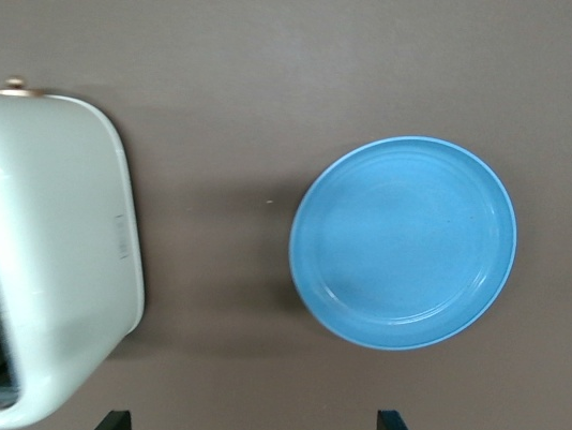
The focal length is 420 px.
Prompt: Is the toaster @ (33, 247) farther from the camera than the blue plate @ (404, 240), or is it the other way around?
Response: The blue plate.

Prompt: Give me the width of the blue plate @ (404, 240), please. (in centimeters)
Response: 19.8 cm.

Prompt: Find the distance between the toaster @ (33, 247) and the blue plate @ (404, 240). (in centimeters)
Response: 29.9 cm.

